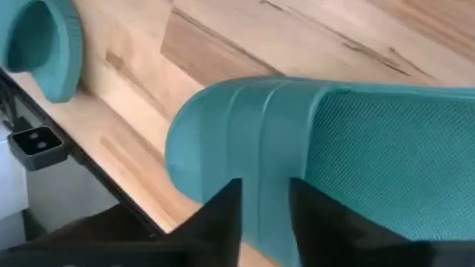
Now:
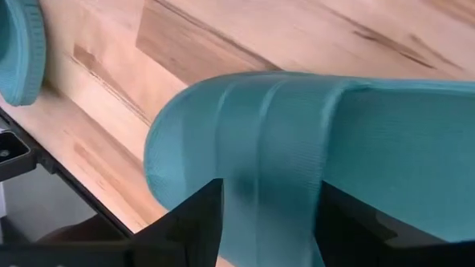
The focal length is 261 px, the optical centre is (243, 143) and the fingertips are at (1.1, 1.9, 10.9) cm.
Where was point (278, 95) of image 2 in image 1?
[275, 96]
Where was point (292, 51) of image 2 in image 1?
[293, 60]
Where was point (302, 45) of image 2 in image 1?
[301, 54]
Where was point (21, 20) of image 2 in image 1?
[63, 30]
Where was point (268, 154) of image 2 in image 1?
[267, 149]
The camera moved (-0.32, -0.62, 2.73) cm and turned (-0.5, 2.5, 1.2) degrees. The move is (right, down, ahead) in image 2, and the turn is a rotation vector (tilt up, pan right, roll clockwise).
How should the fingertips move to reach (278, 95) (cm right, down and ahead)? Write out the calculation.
Match in image 1: (275, 96)
Lens distortion: small
Corrected for the turn = (275, 96) rotated by (0.5, -2.5, -1.2) degrees = (263, 93)
Parallax in x = 263 - 278 = -15 px
Pixels from centre = 263 - 243 = 20 px
Depth = (focal length * move right - pixels from centre * move ahead) / parallax = (261 * (-0.32) - 20 * 2.73) / (-15) = (-83.52 - 54.6) / (-15) = -138.12 / (-15) = 9.2 cm
Right of the camera = (x - centre x) * depth / focal length = (278 - 243) * 9.2 / 261 = 1.2 cm
Down from the camera = (y - centre y) * depth / focal length = (95 - 143) * 9.2 / 261 = -1.7 cm
Offset = (right, down, depth) - fingertips = (1.2, -1.7, 9.2) - (1.1, 1.9, 10.9) = (0.1, -3.6, -1.7) cm
Is that point where the fingertips would close? no
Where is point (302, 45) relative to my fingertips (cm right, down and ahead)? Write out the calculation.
Match in image 1: (301, 54)
Lens distortion: small, but there's too little parallax to triangulate reliably
Depth ≈ 13.7 cm
Right of the camera = (x - centre x) * depth / focal length = (302 - 243) * 13.7 / 261 = 3.1 cm
Down from the camera = (y - centre y) * depth / focal length = (45 - 143) * 13.7 / 261 = -5.1 cm
Offset = (right, down, depth) - fingertips = (3.1, -5.1, 13.7) - (1.1, 1.9, 10.9) = (2.0, -7.0, 2.8) cm
Is that point where the fingertips would close? no
